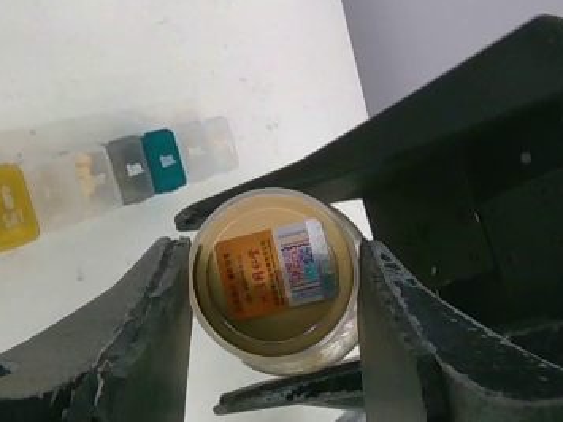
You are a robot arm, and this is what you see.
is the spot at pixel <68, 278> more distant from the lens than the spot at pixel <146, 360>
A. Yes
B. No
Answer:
A
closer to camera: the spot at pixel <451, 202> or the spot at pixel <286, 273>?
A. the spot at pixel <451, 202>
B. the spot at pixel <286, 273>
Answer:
B
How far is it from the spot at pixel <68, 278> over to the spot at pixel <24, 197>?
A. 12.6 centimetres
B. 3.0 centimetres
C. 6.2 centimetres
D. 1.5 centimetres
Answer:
C
